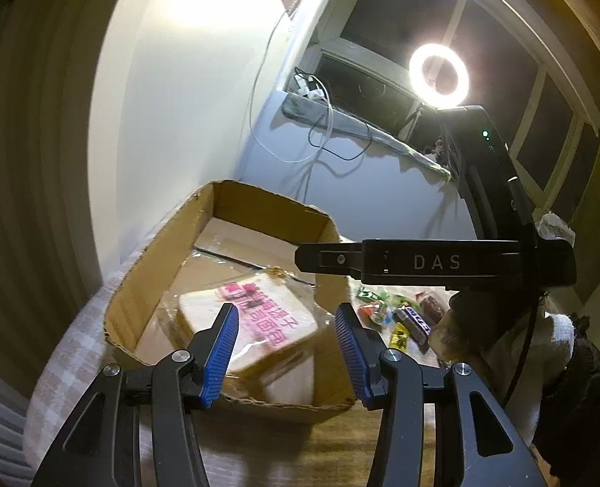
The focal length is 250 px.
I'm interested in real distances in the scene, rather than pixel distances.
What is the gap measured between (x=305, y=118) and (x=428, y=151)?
1.07 meters

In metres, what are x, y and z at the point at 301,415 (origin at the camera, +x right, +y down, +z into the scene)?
(0.002, 0.109, 0.128)

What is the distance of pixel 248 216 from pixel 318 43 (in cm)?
135.0

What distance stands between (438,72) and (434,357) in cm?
99.0

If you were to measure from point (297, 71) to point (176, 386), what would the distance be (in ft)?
3.09

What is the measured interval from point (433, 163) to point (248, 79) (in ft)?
2.11

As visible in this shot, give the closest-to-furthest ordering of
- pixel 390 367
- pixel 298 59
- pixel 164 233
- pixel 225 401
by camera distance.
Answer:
pixel 390 367
pixel 225 401
pixel 164 233
pixel 298 59

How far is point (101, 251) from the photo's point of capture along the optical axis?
0.530 feet

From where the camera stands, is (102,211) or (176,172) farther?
(176,172)

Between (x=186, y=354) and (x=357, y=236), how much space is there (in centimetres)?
85.0

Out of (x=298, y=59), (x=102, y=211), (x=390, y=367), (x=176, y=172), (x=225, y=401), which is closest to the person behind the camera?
(x=390, y=367)

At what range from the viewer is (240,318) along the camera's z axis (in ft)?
0.60

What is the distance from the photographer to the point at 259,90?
19.94 inches

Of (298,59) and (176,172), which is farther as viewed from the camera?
(298,59)

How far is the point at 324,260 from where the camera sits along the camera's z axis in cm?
14.3

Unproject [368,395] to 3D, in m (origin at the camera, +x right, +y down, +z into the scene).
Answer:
(0.022, 0.046, 0.063)

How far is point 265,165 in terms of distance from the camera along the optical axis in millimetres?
774

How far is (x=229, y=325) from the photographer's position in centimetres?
10.8

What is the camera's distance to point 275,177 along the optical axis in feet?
2.61

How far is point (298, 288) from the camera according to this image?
0.937 feet

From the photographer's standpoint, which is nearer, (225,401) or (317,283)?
(225,401)

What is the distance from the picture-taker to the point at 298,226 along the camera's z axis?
0.34m

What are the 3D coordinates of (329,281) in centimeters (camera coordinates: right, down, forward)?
(3.2, 4.2, 26.8)
